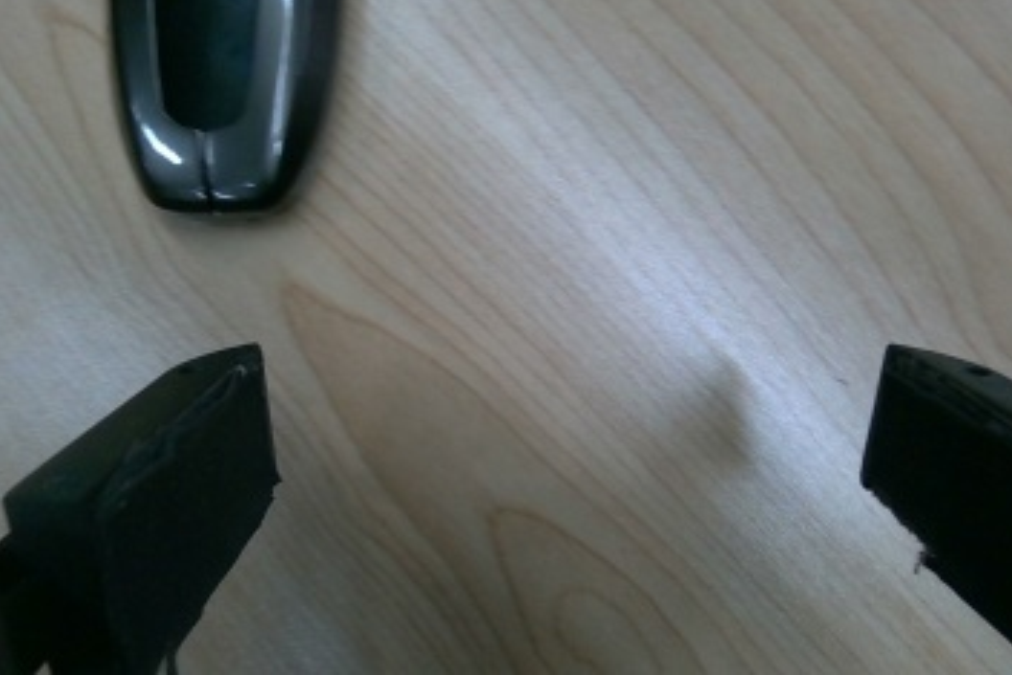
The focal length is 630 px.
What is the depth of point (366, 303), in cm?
12.0
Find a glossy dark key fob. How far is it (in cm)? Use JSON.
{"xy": [225, 50], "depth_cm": 10.5}
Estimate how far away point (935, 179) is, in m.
0.13
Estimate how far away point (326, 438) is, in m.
0.12
